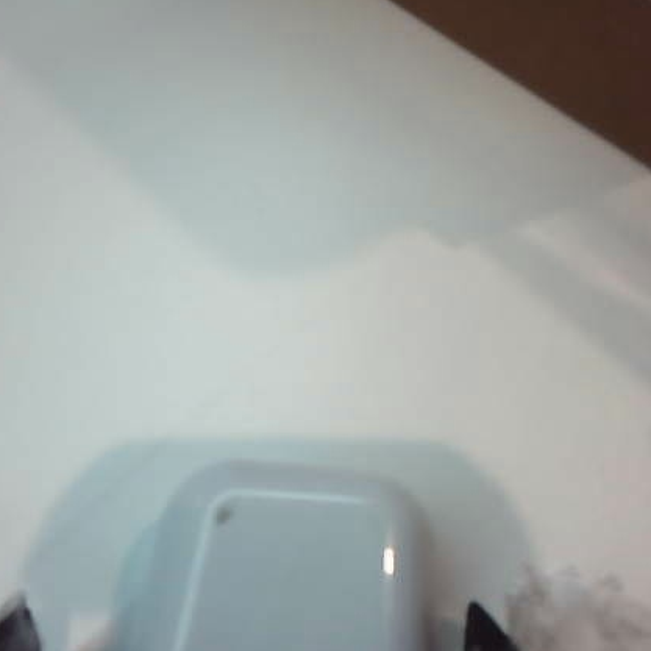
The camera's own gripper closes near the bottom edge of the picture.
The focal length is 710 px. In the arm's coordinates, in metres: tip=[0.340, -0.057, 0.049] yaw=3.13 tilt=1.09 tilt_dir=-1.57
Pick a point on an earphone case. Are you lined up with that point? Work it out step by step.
Earphone case: at (281, 603)
Where the gripper would land, going straight down: (249, 632)
Offset right in the image ≈ 0.004 m
Offset up in the image ≈ 0.004 m
Image right, in the arm's axes = (cos(yaw), sin(yaw)) = (cos(3.13), sin(3.13)) = (-1.000, 0.012)
Image up, in the arm's axes = (-sin(yaw), cos(yaw)) = (-0.012, -1.000)
Move = offset right * image right + offset up * image up = 0.004 * (-1.000, 0.012) + 0.004 * (-0.012, -1.000) = (-0.004, -0.004) m
New position = tip + move = (0.340, -0.057) + (-0.004, -0.004) = (0.336, -0.061) m
Distance to move = sqrt((-0.004)^2 + (-0.004)^2) = 0.006 m
Lined up (within 0.02 m)? 0.006 < 0.02, so yes
